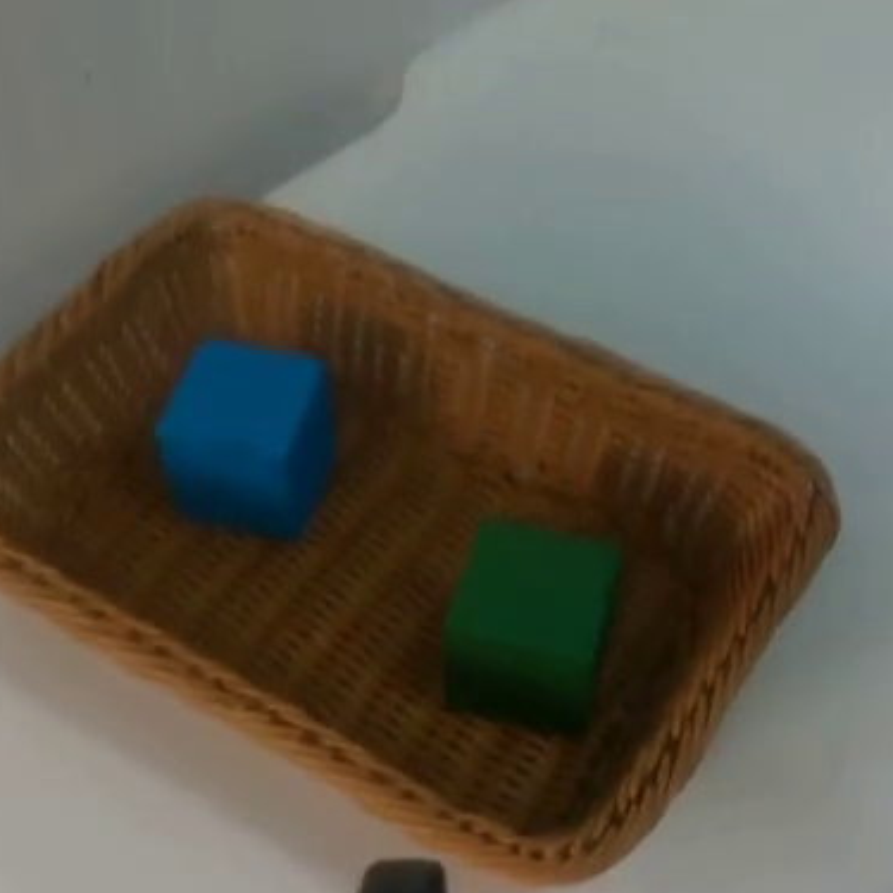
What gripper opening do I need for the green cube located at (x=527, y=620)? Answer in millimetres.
51 millimetres.
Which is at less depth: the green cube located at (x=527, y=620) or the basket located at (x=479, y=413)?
The green cube.
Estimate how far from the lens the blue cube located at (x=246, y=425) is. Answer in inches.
20.7 inches.
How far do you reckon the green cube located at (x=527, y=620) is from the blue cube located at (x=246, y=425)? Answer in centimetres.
13.0 centimetres.
